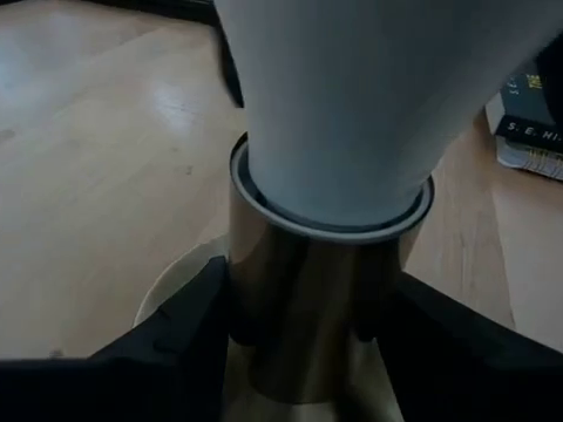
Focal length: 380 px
**Question:** In terms of depth, which comes first from the camera: the bulb at (x=359, y=106) or pixel (x=123, y=216)?
**Answer:** the bulb at (x=359, y=106)

**Question:** Estimate the camera's range to pixel (x=337, y=77).
**Answer:** approx. 5.0 cm

**Question:** Tell me the distance between pixel (x=337, y=77) and the bulb at (x=359, y=106).
**Answer:** approx. 0.5 cm

**Question:** Need depth of pixel (x=34, y=295) from the camera.
**Answer:** approx. 13.5 cm

**Question:** Work out how far pixel (x=124, y=229) is from the camera's viewpoint.
**Answer:** approx. 16.4 cm

**Question:** how far pixel (x=411, y=208) from pixel (x=406, y=131)
**Answer:** approx. 2.1 cm

